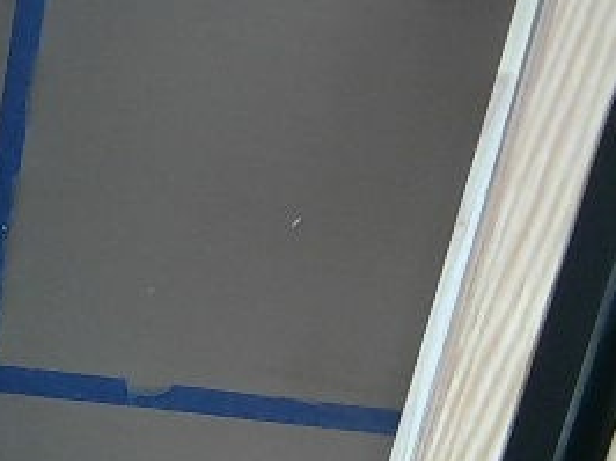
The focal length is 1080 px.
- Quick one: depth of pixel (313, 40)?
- 15.2 inches.
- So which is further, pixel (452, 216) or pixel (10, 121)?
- Pixel (452, 216).
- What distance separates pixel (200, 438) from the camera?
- 15.5 inches.
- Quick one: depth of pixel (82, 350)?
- 14.8 inches.
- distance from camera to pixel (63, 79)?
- 14.2 inches.
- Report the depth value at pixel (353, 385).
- 16.1 inches.
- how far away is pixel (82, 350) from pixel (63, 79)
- 3.7 inches.
